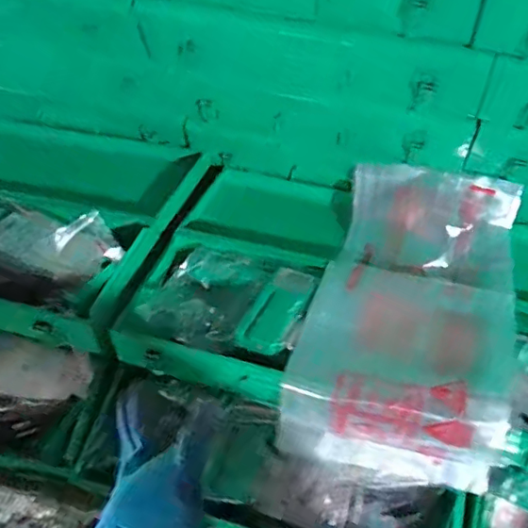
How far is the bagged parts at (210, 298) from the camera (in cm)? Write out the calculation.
Edges: (226, 251), (174, 339)
Actual span ~ 10.8 cm
Span in pixels = sqrt((226 - 174)**2 + (339 - 251)**2) = 102 px
Focal length ~ 550 px
Depth = focal length * actual span / span in pixels = 550 * 10.8 / 102 = 58.2 cm
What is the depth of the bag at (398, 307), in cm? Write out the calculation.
Edges: (432, 168), (384, 476)
Actual span ~ 32.3 cm
Span in pixels = sqrt((432 - 384)**2 + (476 - 168)**2) = 312 px
Depth = focal length * actual span / span in pixels = 550 * 32.3 / 312 = 56.9 cm
